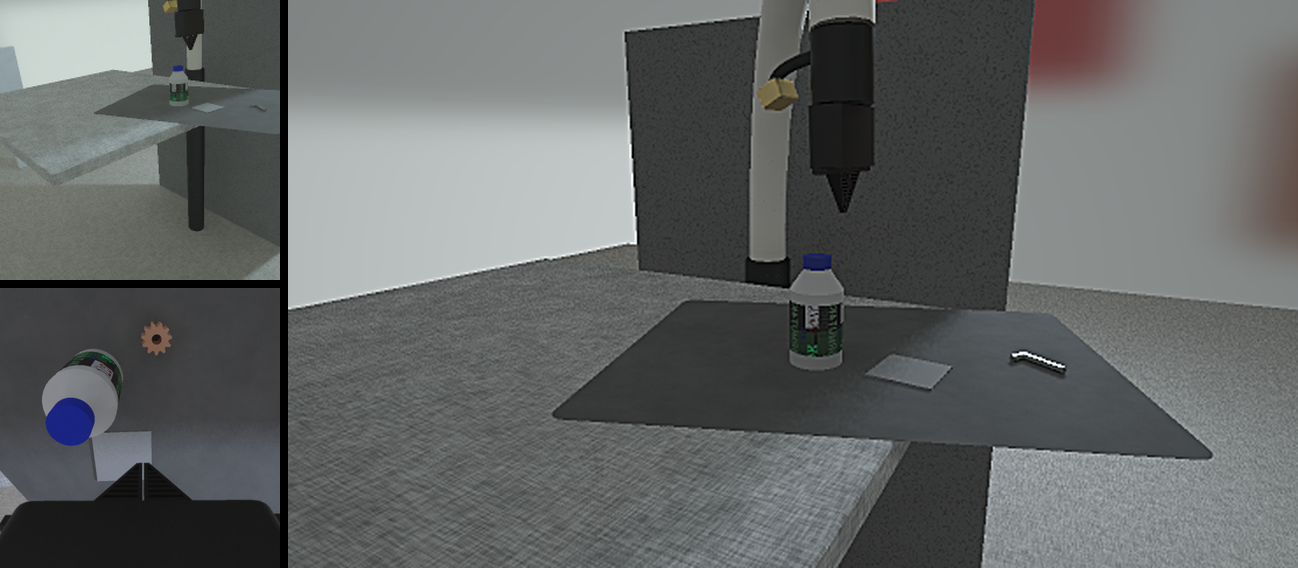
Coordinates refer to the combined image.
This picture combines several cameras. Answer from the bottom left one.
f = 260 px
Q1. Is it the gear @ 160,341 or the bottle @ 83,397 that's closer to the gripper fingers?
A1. bottle

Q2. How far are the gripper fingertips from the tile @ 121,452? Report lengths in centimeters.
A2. 18.1

